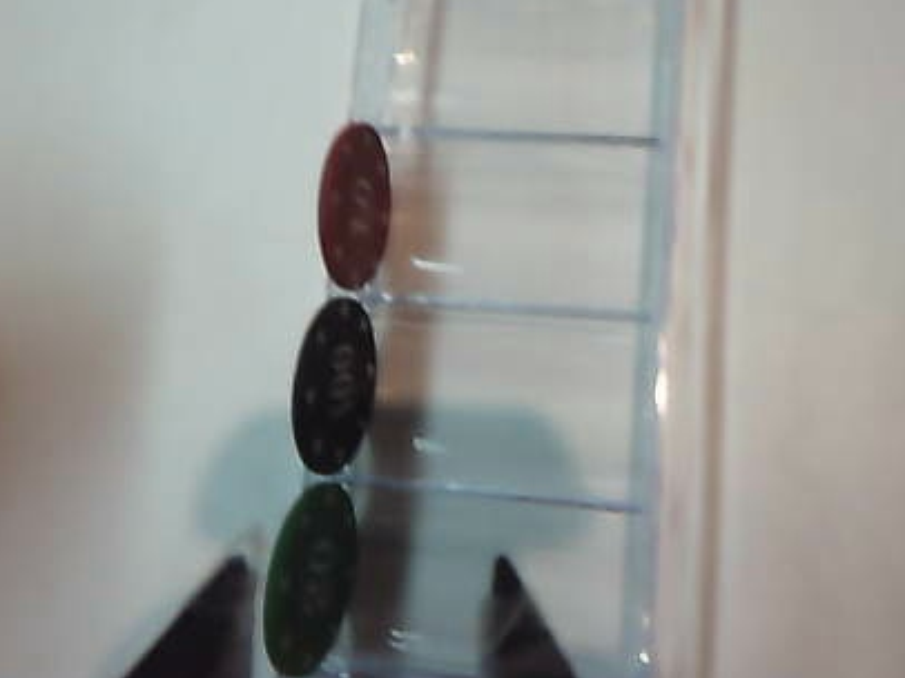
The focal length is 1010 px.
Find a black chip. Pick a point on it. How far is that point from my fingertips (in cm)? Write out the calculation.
Where the fingertips would meet: pixel (365, 598), depth ≈ 9.5 cm
Black chip: pixel (333, 382), depth ≈ 21.6 cm
Forward = object depth - fingertip depth = 21.6 - 9.5 = 12.1 cm
Right of the fingertips ≈ -1.9 cm
Down from the fingertips ≈ 0.3 cm
Distance = √(forward² + right² + down²) = √(12.1² + (-1.9)² + 0.3²) = 12.3 cm
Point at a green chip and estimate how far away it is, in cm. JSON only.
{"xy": [313, 607], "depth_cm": 20.9}
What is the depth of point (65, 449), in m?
0.250
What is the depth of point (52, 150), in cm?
26.9
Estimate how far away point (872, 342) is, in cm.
22.6
